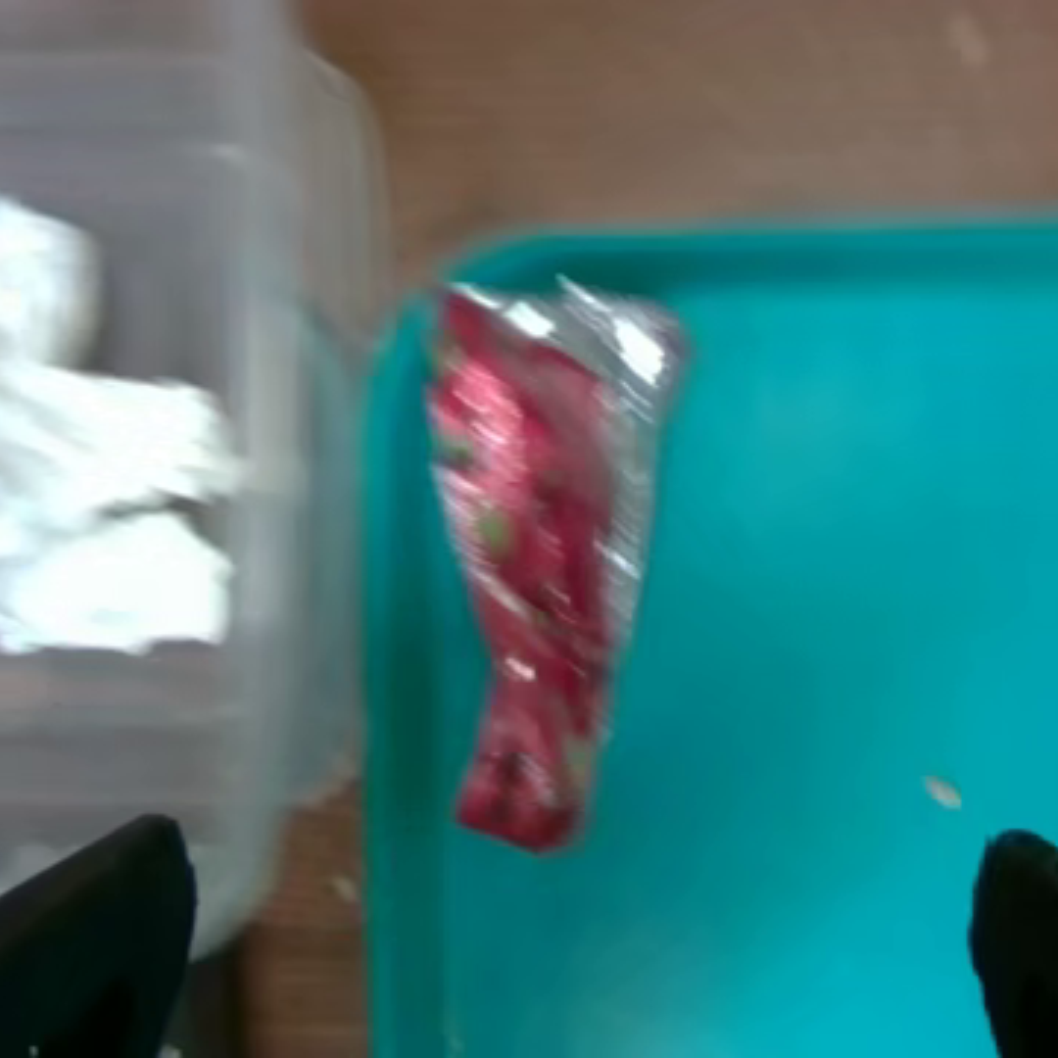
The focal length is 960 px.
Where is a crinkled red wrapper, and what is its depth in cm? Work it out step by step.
Pixel: (556, 365)
Opposite edges: (470, 823), (570, 286)
Size in pixels = sqrt((570 - 470)^2 + (823 - 286)^2) = 546 px
Physical size: about 13.8 cm
Distance = focal length * physical size / size in pixels = 960 * 13.8 / 546 = 24.3 cm
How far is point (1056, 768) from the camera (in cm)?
24.2
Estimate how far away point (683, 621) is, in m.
0.246
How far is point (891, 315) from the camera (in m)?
0.241
